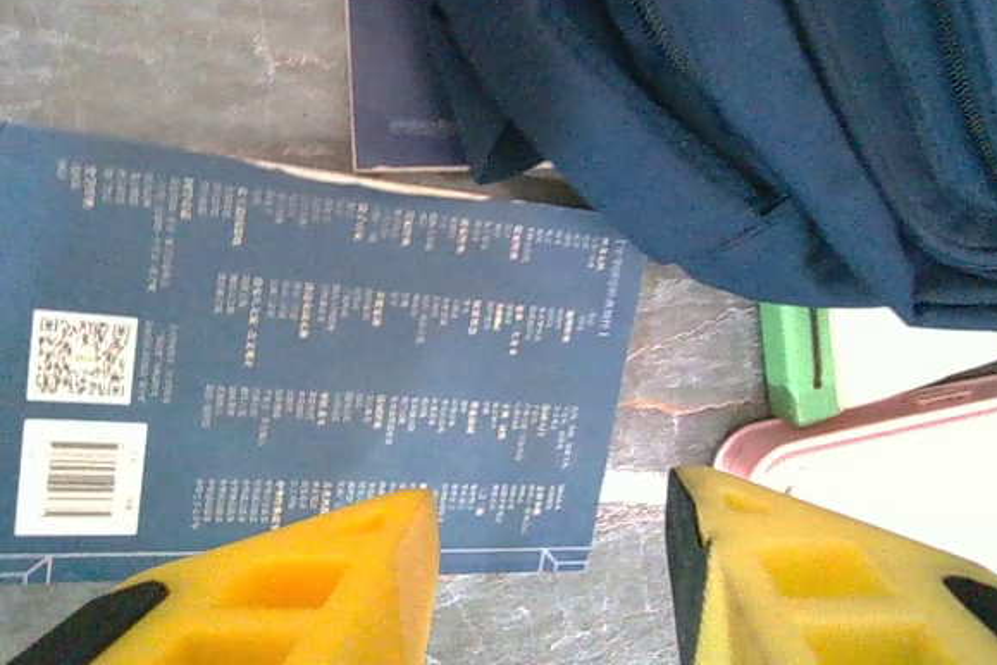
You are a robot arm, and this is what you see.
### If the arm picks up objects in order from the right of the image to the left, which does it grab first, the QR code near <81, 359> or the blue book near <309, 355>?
the blue book

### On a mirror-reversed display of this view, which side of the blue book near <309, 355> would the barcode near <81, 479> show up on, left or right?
right

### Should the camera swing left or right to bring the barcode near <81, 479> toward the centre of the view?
left

